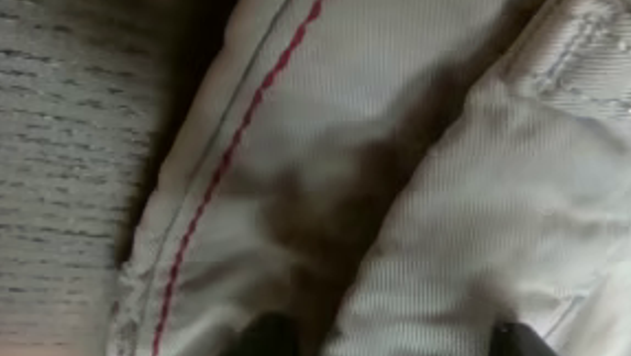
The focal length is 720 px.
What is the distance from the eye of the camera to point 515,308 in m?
0.11

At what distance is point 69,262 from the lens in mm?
108

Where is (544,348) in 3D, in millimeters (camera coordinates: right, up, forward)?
(26, -20, 83)

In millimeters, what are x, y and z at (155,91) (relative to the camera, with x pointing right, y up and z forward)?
(-18, 10, 85)

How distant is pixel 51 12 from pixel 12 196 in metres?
0.03

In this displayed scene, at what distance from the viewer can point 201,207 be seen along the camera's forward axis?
9.8 cm

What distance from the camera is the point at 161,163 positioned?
0.10 metres

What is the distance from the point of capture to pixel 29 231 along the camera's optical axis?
3.99 inches

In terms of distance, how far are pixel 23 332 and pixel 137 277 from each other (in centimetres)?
2.5

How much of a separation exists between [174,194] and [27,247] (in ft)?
0.08

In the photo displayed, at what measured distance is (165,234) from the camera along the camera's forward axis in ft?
0.33

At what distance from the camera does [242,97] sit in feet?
0.28

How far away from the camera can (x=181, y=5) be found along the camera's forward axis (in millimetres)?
76

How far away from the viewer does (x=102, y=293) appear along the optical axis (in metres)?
0.12

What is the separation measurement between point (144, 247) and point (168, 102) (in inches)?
1.00

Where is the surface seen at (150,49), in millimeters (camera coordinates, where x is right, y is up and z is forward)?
(-18, 14, 80)
